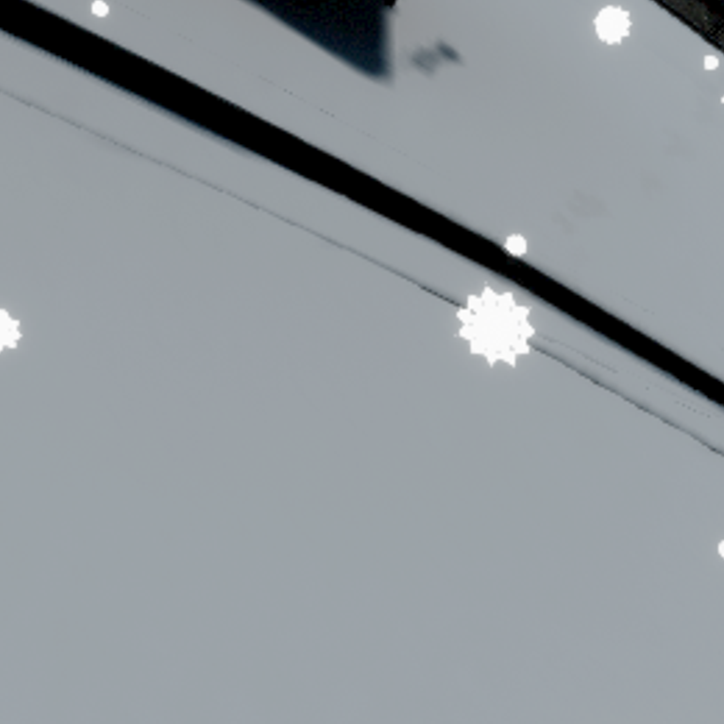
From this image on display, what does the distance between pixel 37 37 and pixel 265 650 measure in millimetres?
3114

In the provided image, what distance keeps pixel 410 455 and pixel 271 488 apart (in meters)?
0.77

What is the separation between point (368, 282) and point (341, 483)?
4.44ft

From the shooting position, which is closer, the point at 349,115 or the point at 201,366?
the point at 201,366

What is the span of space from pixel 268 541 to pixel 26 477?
856 mm

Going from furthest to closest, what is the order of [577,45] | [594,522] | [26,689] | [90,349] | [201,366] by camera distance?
[577,45], [594,522], [201,366], [90,349], [26,689]

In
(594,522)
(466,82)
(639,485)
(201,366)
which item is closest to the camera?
(201,366)

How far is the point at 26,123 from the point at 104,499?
1.92m

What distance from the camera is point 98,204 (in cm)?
405

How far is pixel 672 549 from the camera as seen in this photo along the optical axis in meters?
4.55

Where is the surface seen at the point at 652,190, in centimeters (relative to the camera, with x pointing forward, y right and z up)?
(707, 239, 139)

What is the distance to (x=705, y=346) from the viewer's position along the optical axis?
5.63 meters

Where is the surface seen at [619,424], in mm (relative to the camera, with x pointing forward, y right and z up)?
(5087, 1530, -371)

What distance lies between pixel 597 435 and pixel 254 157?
7.80 ft

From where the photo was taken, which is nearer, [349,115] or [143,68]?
[143,68]

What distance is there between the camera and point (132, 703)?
2.71 m

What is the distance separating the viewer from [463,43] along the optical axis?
6.87 m

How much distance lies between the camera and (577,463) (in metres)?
4.61

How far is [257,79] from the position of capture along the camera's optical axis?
4.80 metres

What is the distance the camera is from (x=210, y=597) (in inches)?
121

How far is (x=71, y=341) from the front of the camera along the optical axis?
349 cm

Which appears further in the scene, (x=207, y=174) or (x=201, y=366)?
(x=207, y=174)

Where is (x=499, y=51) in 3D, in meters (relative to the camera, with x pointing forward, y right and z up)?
(7.22, 1.15, 2.51)
